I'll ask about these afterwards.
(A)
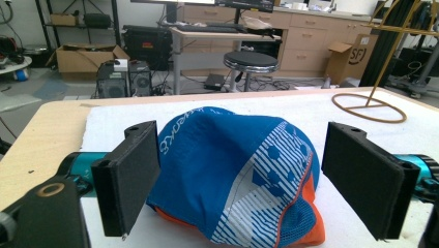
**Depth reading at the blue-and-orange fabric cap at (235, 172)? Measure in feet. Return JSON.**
{"value_ft": 0.6}

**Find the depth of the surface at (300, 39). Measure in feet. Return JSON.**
{"value_ft": 9.4}

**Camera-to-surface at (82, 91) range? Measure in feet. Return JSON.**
{"value_ft": 6.5}

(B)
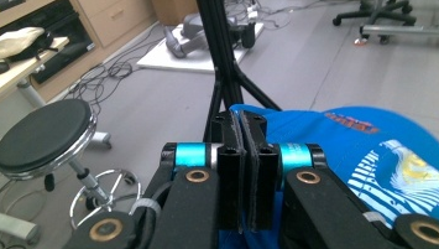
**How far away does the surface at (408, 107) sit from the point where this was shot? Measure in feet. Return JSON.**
{"value_ft": 4.3}

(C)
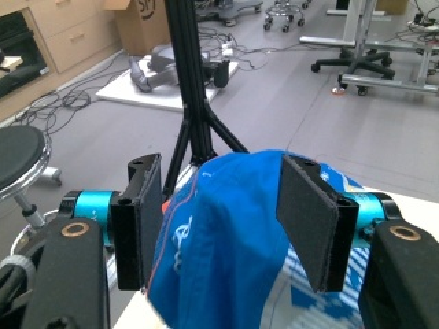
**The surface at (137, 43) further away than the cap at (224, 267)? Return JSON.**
{"value": true}

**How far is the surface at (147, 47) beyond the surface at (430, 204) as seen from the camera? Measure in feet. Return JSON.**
{"value_ft": 6.7}

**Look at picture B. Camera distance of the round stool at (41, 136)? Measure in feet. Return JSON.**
{"value_ft": 2.6}

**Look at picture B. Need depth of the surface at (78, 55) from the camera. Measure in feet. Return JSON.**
{"value_ft": 7.5}

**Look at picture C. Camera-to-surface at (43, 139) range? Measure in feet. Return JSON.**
{"value_ft": 2.7}

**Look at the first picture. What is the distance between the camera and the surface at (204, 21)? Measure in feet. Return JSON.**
{"value_ft": 8.0}

